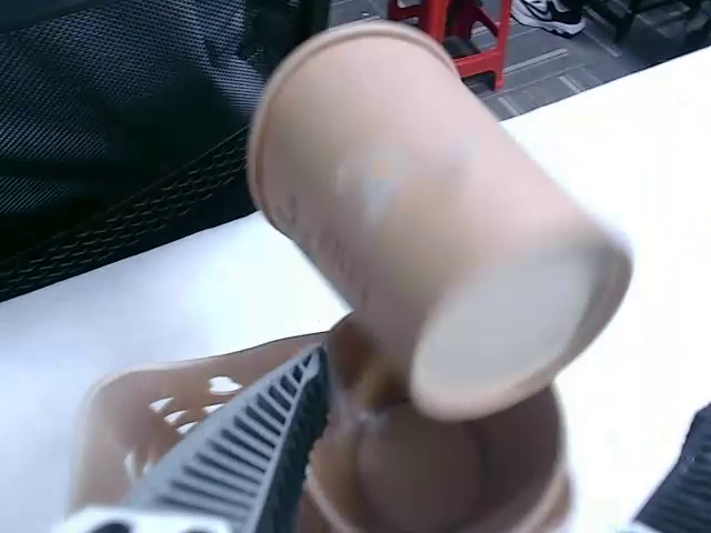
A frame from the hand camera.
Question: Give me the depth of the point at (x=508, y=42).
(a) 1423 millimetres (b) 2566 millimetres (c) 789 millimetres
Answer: a

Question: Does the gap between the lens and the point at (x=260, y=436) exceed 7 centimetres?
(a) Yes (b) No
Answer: a

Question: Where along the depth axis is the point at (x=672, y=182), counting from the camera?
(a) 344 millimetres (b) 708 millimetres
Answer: a

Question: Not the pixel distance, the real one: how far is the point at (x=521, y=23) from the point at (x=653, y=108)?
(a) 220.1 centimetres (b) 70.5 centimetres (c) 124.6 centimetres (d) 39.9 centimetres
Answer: c

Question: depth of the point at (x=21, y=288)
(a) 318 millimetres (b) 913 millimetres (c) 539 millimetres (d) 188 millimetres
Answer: a

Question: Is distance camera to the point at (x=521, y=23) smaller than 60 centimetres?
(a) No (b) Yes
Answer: a

